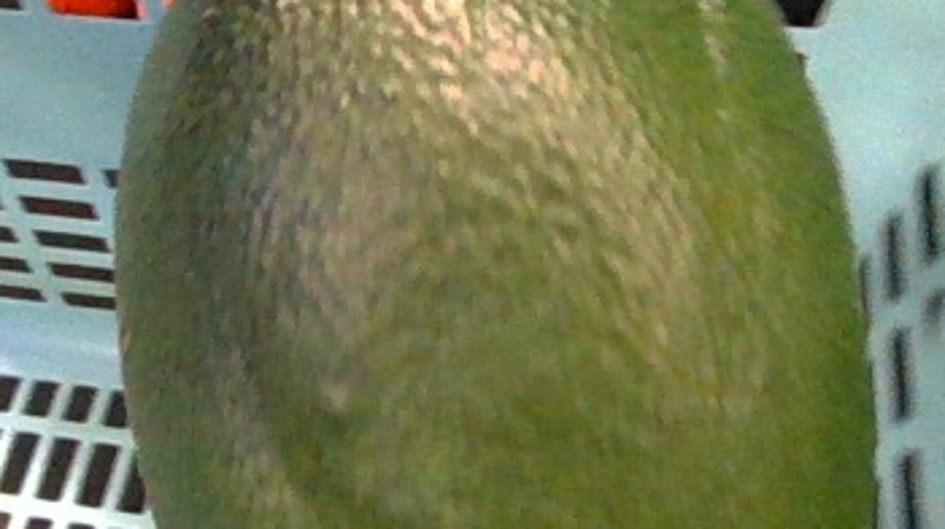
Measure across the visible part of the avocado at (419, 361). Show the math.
Actual size ≈ 5.2 cm
Edge pixels: (125, 378), (864, 337)
Apparent size = √((864 - 125)² + (378 - 337)²) = 740 px
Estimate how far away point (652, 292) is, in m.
0.065
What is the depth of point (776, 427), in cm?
6.7
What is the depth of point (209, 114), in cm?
7.0
